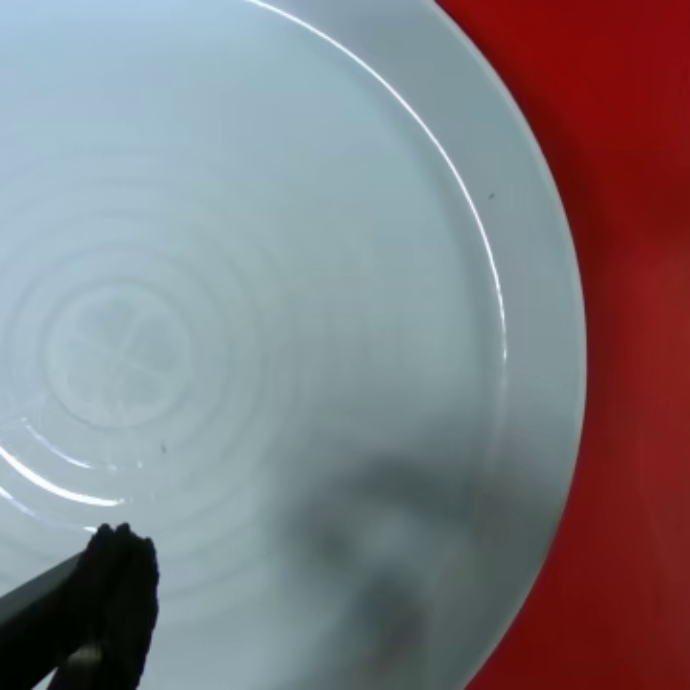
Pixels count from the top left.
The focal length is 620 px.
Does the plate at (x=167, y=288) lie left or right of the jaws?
left
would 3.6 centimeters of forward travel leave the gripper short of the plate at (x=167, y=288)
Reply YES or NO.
YES
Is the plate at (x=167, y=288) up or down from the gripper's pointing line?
up
